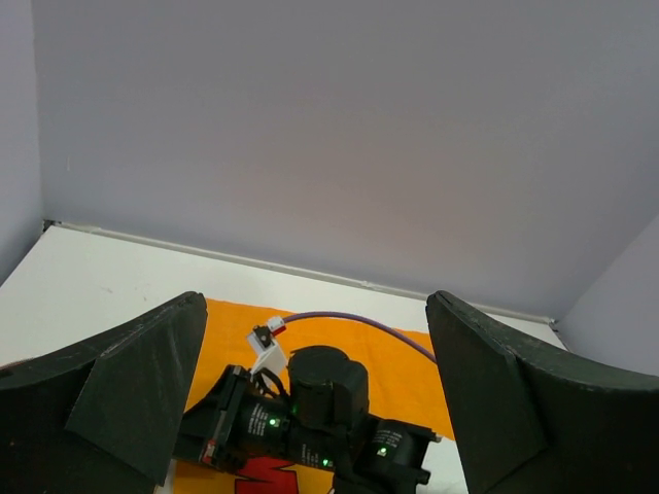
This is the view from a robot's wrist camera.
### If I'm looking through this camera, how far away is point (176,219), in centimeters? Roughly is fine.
about 74 centimeters

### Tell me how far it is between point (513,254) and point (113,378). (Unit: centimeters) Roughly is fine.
about 92 centimeters

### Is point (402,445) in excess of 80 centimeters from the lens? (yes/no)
no

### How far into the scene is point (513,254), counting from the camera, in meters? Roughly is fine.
about 0.89 meters

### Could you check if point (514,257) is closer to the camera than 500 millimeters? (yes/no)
no

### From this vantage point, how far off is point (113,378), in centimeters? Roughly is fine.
about 9 centimeters

